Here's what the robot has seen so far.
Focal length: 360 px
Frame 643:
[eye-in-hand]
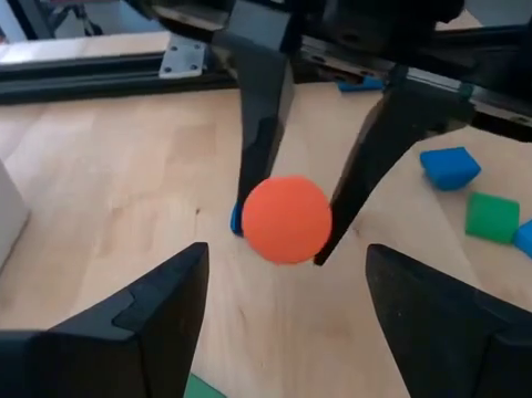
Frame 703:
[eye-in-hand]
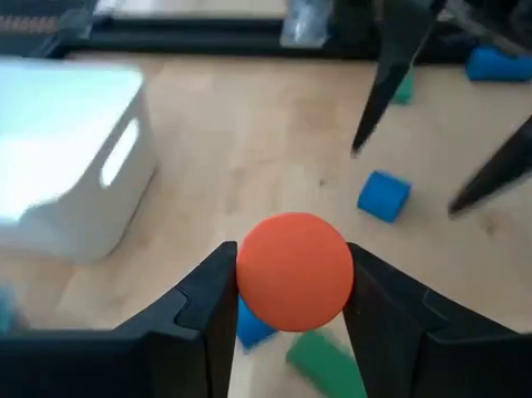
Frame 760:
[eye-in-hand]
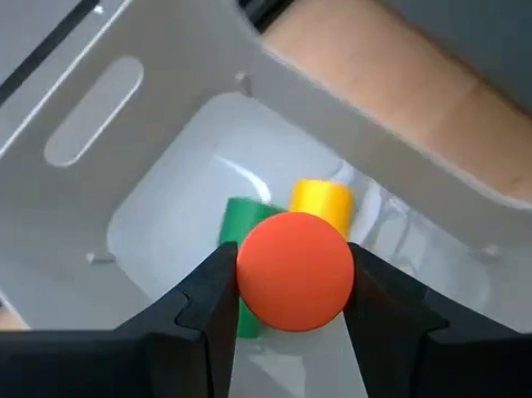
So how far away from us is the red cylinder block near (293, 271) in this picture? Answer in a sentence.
The depth of the red cylinder block near (293, 271) is 0.087 m.

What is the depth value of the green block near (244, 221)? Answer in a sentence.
Measured from the camera, the green block near (244, 221) is 0.157 m away.

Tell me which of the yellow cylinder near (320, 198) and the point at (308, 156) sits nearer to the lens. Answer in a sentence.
Of the yellow cylinder near (320, 198) and the point at (308, 156), nearest the camera position is the yellow cylinder near (320, 198).

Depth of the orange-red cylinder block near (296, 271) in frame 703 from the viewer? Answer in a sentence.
Looking through the camera, the orange-red cylinder block near (296, 271) in frame 703 is about 0.088 m away.

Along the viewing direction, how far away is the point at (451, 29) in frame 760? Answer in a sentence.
The point at (451, 29) in frame 760 is at a depth of 0.174 m.

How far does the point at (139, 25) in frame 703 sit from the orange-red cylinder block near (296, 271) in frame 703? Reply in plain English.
Straight-line distance, the orange-red cylinder block near (296, 271) in frame 703 to the point at (139, 25) in frame 703: 0.491 m.

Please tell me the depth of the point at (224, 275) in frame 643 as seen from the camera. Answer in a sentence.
From the lens, the point at (224, 275) in frame 643 is about 0.259 m away.

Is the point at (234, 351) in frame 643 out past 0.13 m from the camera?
Yes.

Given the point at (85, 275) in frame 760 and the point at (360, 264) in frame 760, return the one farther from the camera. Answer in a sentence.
Of the pair the point at (85, 275) in frame 760 and the point at (360, 264) in frame 760, the one farther out is the point at (85, 275) in frame 760.

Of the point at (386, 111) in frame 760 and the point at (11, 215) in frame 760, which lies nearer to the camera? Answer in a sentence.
From the camera's viewpoint, the closer of the point at (386, 111) in frame 760 and the point at (11, 215) in frame 760 is the point at (11, 215) in frame 760.

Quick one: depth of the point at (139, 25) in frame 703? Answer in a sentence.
From the lens, the point at (139, 25) in frame 703 is about 0.474 m away.

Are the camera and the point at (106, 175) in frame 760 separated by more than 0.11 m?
Yes.

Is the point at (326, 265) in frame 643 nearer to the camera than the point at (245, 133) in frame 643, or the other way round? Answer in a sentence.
Looking at the point at (245, 133) in frame 643 and the point at (326, 265) in frame 643, what sits nearer the lens is the point at (245, 133) in frame 643.

